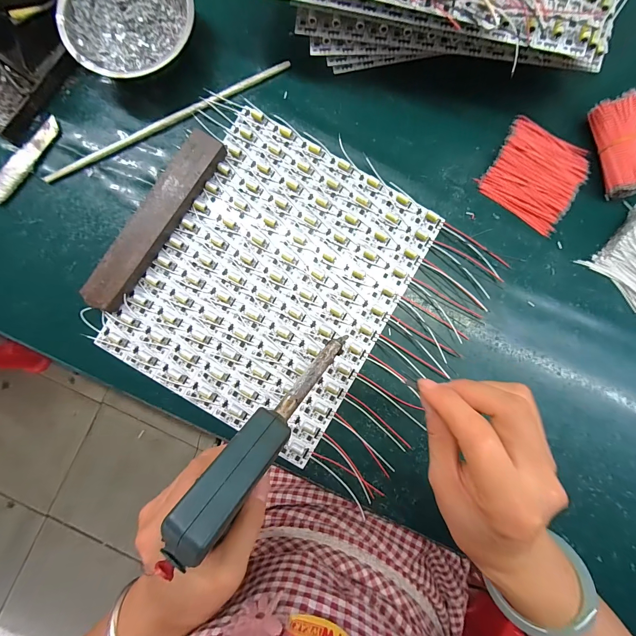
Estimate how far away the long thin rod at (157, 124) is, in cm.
31.2
